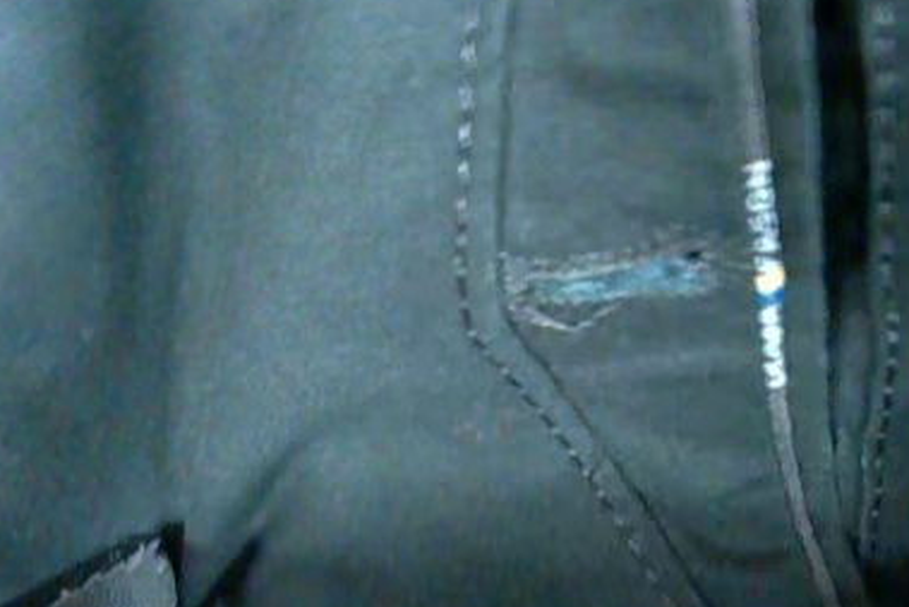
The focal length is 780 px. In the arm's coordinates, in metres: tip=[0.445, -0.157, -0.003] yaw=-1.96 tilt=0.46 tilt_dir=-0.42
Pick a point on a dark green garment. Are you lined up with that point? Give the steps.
Dark green garment: at (274, 265)
Where the gripper would land: (547, 570)
Gap right in the picture ~ -0.036 m
Gap up in the picture ~ 0.038 m
Picture right, in the arm's axes = (cos(yaw), sin(yaw)) = (cos(-1.96), sin(-1.96)) = (-0.379, -0.925)
Picture up, in the arm's axes = (-sin(yaw), cos(yaw)) = (0.925, -0.379)
Move = gap right * picture right + gap up * picture up = -0.036 * (-0.379, -0.925) + 0.038 * (0.925, -0.379) = (0.049, 0.019) m
Target = tip + move = (0.445, -0.157) + (0.049, 0.019) = (0.494, -0.138) m
Distance to move = sqrt(0.049**2 + 0.019**2) = 0.053 m
Lined up (within 0.02 m)? 0.053 >= 0.02, so no
